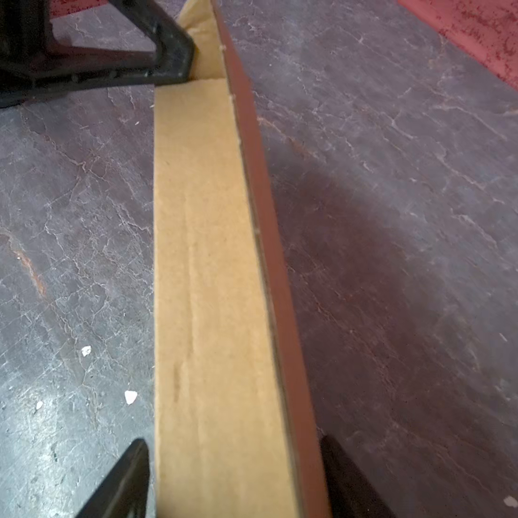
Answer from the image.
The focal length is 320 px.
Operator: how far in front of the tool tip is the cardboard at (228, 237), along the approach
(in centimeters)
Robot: 3.3 cm.
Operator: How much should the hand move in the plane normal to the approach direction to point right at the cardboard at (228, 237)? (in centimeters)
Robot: 0.2 cm to the right, then 5.2 cm up.
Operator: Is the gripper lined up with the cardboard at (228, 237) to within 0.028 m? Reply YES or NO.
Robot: NO.
